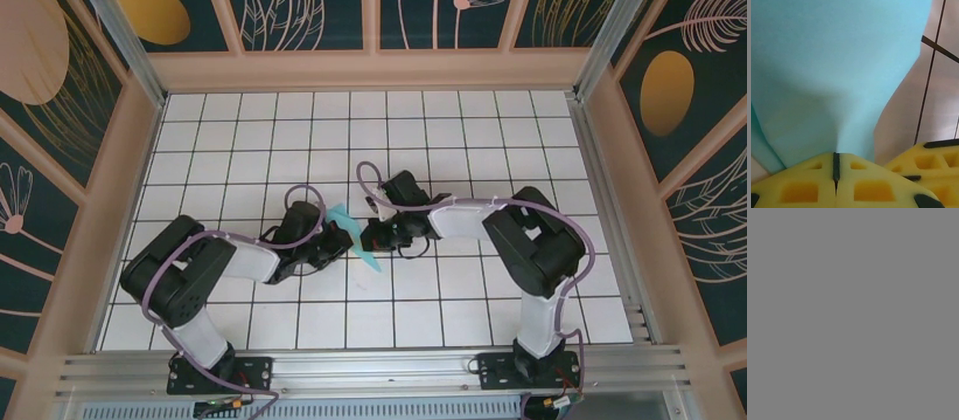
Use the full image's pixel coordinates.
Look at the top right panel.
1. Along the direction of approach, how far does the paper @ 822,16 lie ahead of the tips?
~0.2 in.
